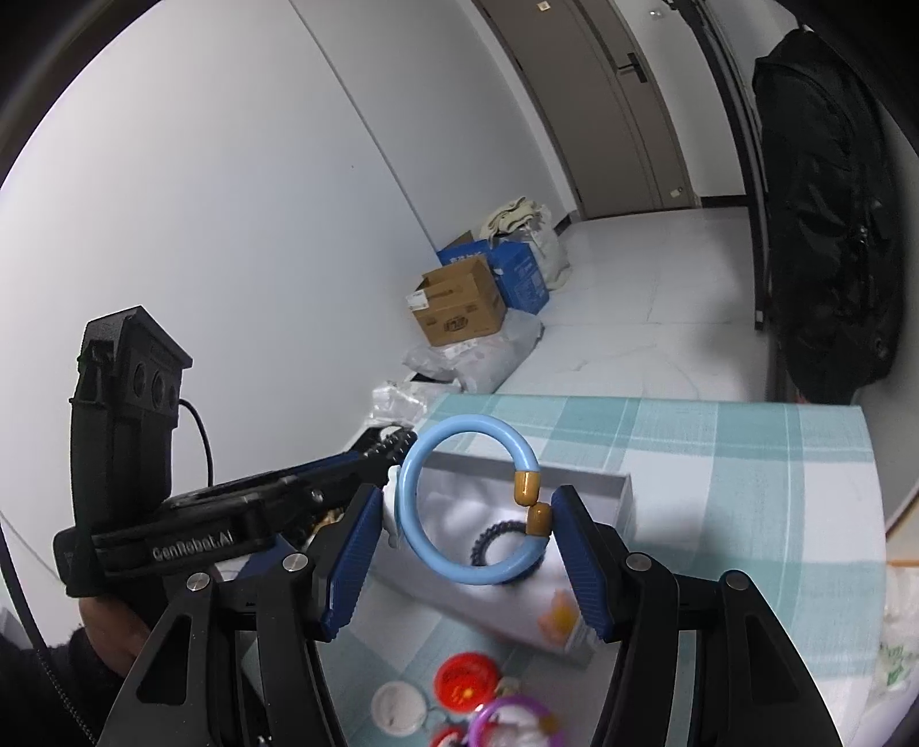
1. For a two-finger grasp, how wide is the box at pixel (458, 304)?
11 inches.
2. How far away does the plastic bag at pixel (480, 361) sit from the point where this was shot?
42 inches.
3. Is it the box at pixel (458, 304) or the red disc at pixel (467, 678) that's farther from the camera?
The box.
